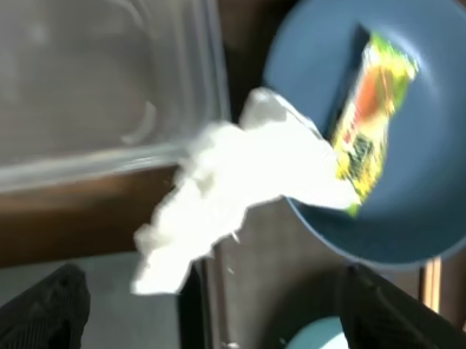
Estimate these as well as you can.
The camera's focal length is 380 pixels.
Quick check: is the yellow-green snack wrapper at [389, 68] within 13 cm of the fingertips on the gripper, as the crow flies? No.
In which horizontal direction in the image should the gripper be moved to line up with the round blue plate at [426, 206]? Right.
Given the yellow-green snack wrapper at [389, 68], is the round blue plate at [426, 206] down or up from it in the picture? Down.
